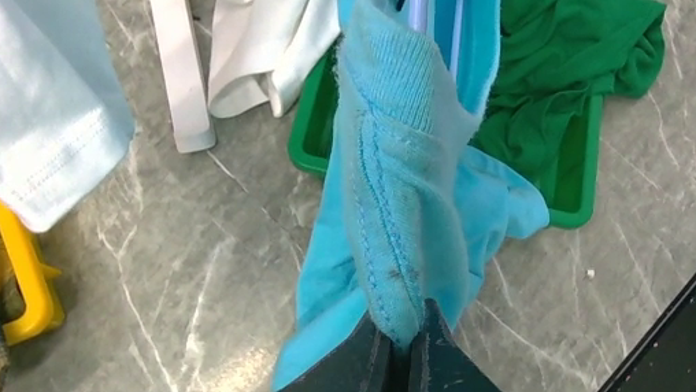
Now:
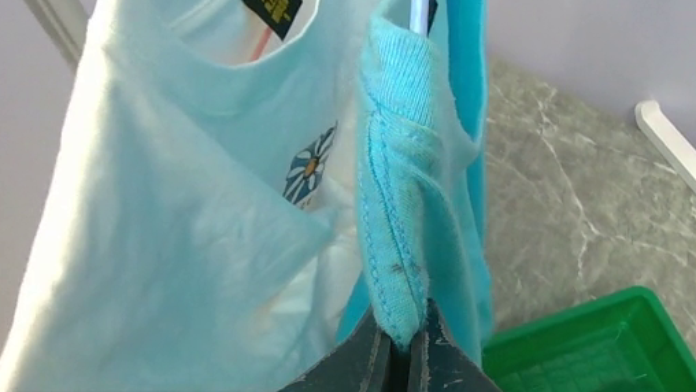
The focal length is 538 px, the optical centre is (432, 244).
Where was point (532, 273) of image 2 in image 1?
out of view
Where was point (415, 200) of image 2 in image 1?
moved
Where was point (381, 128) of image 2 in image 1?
moved
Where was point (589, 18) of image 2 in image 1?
out of view
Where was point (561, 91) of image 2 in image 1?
out of view
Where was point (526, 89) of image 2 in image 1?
out of view
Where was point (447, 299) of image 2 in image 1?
moved
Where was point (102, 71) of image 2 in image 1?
out of view
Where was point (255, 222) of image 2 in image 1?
out of view
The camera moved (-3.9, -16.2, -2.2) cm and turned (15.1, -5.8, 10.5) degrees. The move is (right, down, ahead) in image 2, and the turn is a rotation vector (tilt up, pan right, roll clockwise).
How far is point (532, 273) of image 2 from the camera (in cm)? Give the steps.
Match in image 1: out of view, so can't triangulate
Depth: about 61.8 cm
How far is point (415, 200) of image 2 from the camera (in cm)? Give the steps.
Match in image 1: it moved, so can't triangulate
Depth: about 11.1 cm
